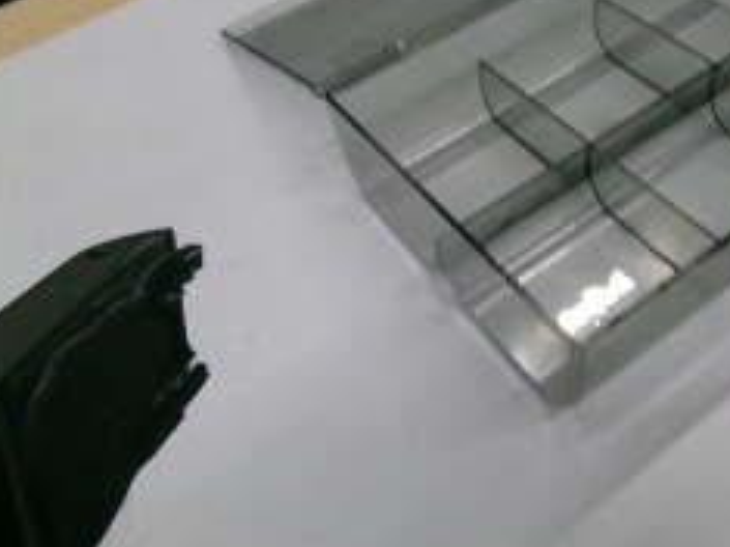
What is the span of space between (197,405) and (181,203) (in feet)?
0.289

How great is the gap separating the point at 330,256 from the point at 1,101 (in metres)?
0.197

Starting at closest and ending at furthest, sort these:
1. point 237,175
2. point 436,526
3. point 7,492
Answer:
1. point 7,492
2. point 436,526
3. point 237,175

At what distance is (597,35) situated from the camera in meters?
0.267

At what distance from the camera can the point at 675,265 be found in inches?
8.15

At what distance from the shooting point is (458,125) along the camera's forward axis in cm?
26.2

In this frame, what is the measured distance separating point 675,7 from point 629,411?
19.2 centimetres

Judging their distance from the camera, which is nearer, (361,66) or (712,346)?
(712,346)

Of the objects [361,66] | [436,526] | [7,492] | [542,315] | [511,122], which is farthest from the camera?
[511,122]

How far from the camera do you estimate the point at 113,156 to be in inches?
11.52

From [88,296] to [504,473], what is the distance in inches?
5.33

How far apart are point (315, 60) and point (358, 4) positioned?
0.140 feet

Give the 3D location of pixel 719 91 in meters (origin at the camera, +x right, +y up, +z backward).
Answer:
(0.128, 0.066, -0.229)

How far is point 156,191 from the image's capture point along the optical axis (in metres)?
0.275

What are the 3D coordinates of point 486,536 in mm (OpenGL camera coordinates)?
(32, -68, -175)

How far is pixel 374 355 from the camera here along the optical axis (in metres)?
0.213

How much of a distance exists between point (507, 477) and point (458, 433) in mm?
19

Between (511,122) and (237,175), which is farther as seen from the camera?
(237,175)

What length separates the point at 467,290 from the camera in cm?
20.2

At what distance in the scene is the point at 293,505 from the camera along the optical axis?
191 millimetres

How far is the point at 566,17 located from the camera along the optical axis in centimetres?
25.7

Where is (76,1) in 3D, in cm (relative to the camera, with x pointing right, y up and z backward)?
(-17.0, 16.1, -41.3)

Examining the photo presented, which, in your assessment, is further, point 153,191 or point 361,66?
point 153,191
